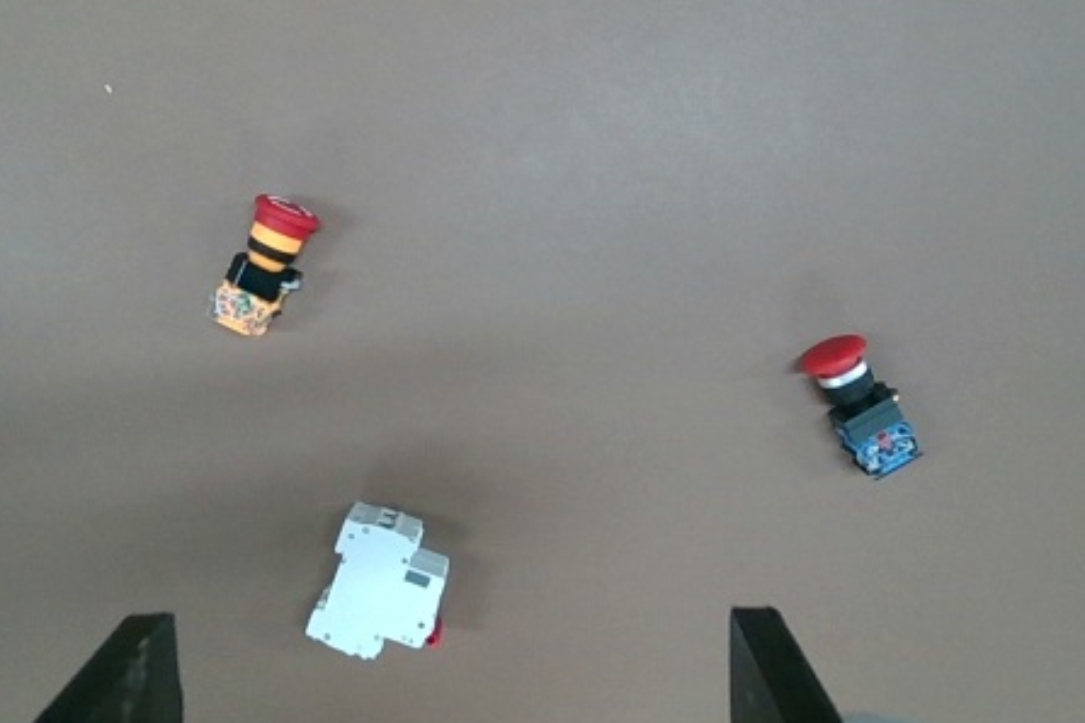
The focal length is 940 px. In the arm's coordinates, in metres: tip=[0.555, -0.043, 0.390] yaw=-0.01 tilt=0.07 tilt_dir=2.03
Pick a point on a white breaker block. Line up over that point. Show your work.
White breaker block: at (377, 583)
Where the gripper would land: (511, 349)
Offset right in the image: about -0.077 m
Offset up in the image: about -0.130 m
Image right, in the arm's axes = (cos(yaw), sin(yaw)) = (cos(-0.01), sin(-0.01)) = (1.000, -0.010)
Image up, in the arm's axes = (-sin(yaw), cos(yaw)) = (0.010, 1.000)
Move = offset right * image right + offset up * image up = -0.077 * (1.000, -0.010) + (-0.130) * (0.010, 1.000) = (-0.078, -0.129) m
New position = tip + move = (0.555, -0.043) + (-0.078, -0.129) = (0.477, -0.172) m
Distance to move = sqrt((-0.078)^2 + (-0.129)^2) = 0.151 m
Lined up before the move (within 0.02 m)? 0.151 >= 0.02, so no
